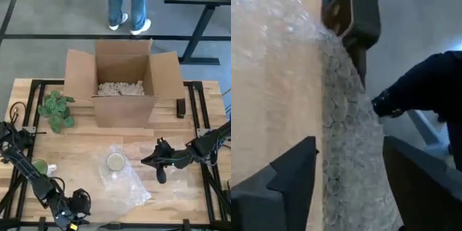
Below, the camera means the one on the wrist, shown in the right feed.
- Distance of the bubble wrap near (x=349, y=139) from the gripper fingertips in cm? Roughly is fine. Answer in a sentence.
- Distance from the claw tips to the bubble wrap near (x=349, y=139) is estimated at 7 centimeters.
